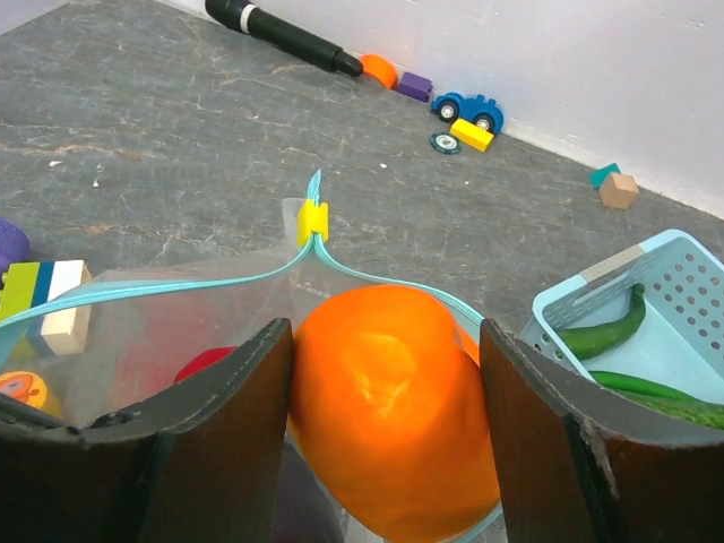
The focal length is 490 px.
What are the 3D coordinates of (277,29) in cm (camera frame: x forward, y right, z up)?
(64.4, -10.8, 31.5)

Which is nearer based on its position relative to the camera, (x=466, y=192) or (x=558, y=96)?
(x=466, y=192)

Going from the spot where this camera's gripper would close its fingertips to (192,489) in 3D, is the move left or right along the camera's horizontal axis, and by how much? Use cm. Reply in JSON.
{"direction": "left", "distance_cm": 3.3}

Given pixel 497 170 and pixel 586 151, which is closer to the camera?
pixel 497 170

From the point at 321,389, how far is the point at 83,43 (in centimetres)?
64.4

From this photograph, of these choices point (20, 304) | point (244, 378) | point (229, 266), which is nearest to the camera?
point (244, 378)

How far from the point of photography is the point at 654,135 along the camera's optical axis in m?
0.591

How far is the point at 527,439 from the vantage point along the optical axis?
0.094 meters

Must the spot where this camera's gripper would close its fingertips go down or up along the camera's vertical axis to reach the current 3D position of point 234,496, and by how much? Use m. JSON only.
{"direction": "down", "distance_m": 0.024}

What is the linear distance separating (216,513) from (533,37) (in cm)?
62.6

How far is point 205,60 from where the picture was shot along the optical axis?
62.1 centimetres

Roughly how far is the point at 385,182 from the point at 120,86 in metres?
0.317

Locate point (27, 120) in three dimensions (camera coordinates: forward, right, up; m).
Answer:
(0.511, -0.335, 0.152)

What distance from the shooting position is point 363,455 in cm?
12.5

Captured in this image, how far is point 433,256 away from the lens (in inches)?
19.04

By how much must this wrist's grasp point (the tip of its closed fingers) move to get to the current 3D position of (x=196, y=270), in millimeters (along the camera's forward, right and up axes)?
(281, -150, 18)

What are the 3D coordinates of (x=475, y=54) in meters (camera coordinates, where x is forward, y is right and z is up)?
(0.611, 0.145, 0.275)

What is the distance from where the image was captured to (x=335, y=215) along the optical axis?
0.497 metres

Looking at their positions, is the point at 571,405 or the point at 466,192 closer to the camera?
the point at 571,405

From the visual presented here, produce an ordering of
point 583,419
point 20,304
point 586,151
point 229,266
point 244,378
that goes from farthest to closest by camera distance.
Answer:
point 586,151
point 229,266
point 20,304
point 244,378
point 583,419

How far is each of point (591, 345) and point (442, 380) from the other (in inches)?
13.23

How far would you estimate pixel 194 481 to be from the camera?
0.073m

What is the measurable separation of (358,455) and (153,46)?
64.5cm

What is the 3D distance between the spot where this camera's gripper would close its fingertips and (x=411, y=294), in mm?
12

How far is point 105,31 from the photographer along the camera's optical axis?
0.625m

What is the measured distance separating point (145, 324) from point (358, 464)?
1.034 feet

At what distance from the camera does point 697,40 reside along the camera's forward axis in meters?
0.505
